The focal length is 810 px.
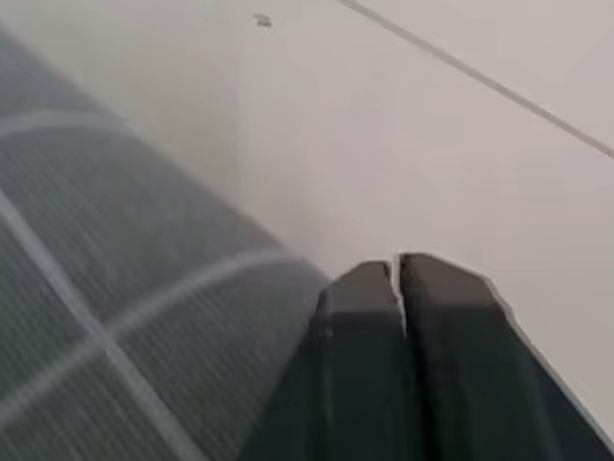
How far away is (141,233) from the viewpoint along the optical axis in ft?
0.365

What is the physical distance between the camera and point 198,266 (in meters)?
0.108

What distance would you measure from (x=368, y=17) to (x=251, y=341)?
174 mm

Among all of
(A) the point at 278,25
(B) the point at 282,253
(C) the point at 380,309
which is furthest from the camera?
(A) the point at 278,25

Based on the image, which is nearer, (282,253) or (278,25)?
(282,253)

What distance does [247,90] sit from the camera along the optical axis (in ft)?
0.725

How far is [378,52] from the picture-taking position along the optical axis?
24.1 cm

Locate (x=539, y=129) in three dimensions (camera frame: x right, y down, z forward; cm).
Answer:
(6.7, -2.9, 22.7)

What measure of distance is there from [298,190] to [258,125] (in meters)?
0.026

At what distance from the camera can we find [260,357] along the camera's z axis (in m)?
0.098

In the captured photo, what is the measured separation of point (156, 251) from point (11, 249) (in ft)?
0.060

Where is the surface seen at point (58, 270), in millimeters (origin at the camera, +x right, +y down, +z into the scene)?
(-31, 5, 104)

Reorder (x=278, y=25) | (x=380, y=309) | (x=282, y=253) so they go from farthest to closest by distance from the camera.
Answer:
(x=278, y=25) → (x=282, y=253) → (x=380, y=309)

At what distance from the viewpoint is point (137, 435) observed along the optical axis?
90 millimetres

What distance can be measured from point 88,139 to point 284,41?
124 millimetres

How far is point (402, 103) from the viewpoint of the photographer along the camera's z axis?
226mm

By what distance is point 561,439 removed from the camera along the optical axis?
0.206ft

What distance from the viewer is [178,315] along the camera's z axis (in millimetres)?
101

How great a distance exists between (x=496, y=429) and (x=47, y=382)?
5.4 centimetres

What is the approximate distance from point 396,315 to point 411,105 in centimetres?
15.7

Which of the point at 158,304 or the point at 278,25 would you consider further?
the point at 278,25

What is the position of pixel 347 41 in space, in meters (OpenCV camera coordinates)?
(0.012, -0.056, 0.242)
